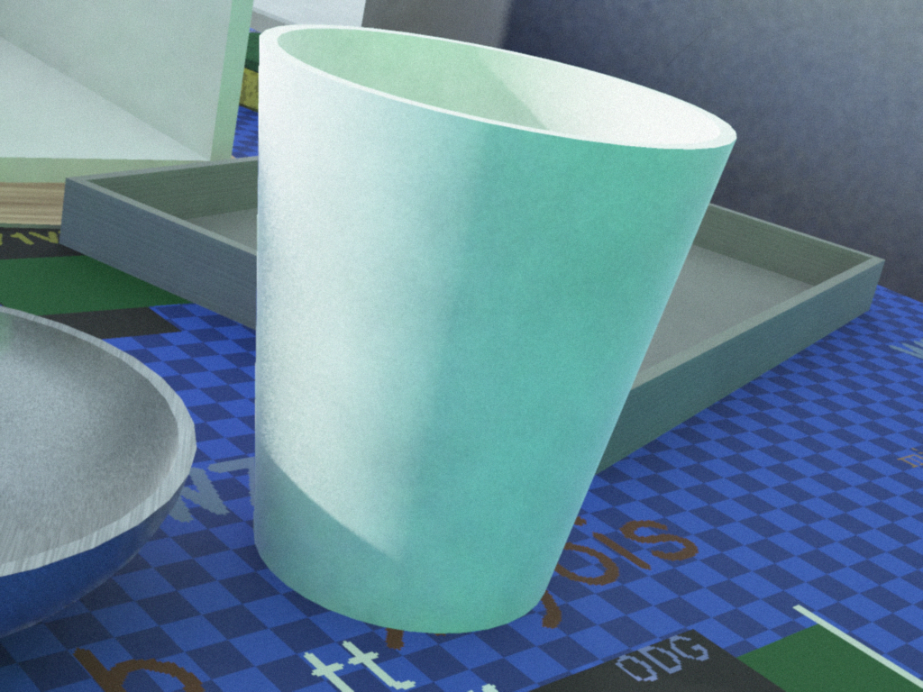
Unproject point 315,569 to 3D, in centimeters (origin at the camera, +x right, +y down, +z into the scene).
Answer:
(-2.7, 4.2, 25.3)

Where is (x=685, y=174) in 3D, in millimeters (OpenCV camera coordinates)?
(37, -28, 224)

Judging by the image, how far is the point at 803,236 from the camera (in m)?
0.54

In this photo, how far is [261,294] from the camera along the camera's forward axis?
249 mm

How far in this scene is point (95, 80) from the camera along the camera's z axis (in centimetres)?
57.7

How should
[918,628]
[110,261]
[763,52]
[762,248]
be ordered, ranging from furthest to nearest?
[763,52] → [762,248] → [110,261] → [918,628]

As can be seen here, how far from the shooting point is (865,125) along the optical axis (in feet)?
2.36

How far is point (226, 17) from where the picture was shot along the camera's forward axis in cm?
49.3

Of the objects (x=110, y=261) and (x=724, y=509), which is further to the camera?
(x=110, y=261)

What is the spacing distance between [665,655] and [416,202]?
0.11 m

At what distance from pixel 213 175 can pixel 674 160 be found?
272 mm

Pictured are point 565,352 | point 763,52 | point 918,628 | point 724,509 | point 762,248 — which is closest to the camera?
point 565,352

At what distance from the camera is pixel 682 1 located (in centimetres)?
80.0

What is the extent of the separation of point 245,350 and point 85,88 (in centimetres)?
26.4

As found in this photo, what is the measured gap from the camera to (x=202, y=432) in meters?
0.31

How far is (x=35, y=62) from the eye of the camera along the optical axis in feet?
2.01

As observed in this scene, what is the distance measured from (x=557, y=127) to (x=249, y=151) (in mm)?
314

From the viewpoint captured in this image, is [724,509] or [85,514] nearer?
[85,514]

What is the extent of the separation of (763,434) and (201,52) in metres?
0.26

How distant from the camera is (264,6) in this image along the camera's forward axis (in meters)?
1.65

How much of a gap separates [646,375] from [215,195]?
0.19 meters

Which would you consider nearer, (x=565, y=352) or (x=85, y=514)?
(x=565, y=352)

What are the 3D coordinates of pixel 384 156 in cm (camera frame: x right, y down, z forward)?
(-1.2, -3.0, 21.4)
